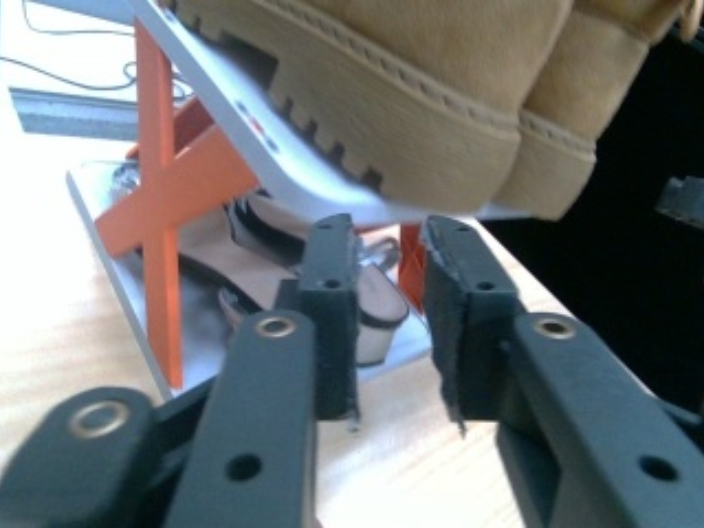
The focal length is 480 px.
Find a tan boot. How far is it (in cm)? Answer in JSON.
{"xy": [405, 75], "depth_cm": 17.2}
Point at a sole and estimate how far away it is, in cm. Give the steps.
Position in the image: (419, 141)
Endpoints: (312, 140), (364, 40)
Size in pixels = sqrt((364 - 312)**2 + (140 - 40)**2) = 113 px
True size ~ 4.5 cm
Distance = focal length * true size / size in pixels = 480 * 4.5 / 113 = 19.1 cm
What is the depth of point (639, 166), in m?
1.141
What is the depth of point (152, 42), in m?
0.240
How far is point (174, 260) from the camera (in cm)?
26.5
